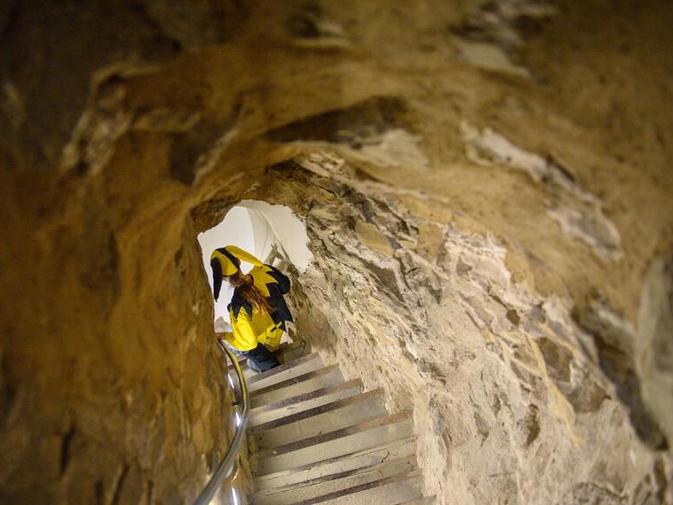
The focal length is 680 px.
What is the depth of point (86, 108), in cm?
181.8
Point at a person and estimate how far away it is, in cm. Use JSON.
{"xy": [252, 305], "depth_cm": 487.0}
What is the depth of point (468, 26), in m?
1.78
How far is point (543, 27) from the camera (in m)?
1.74
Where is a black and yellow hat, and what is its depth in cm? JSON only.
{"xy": [229, 263], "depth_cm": 455.3}
